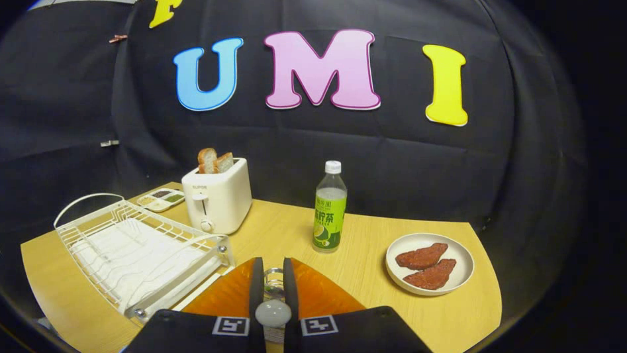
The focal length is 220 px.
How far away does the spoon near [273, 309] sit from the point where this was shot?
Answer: The spoon near [273, 309] sits about 7.3 centimetres away.
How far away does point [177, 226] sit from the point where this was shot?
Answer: Point [177, 226] sits about 36.9 centimetres away.
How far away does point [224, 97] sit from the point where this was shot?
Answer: Point [224, 97] sits about 62.3 centimetres away.
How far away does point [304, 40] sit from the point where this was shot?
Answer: Point [304, 40] sits about 52.5 centimetres away.
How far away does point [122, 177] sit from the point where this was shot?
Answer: Point [122, 177] sits about 76.9 centimetres away.
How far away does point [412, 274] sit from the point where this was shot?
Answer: Point [412, 274] sits about 33.0 centimetres away.
